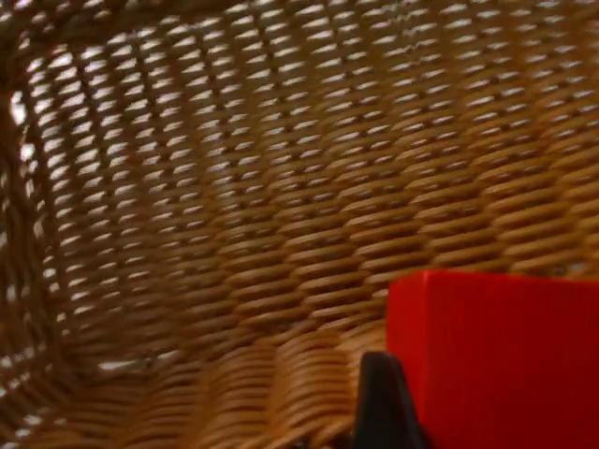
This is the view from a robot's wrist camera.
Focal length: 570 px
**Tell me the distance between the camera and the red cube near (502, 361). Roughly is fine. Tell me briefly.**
Roughly 96 mm.

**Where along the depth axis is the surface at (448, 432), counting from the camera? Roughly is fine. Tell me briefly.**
Its depth is about 92 mm.

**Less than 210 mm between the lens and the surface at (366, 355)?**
yes

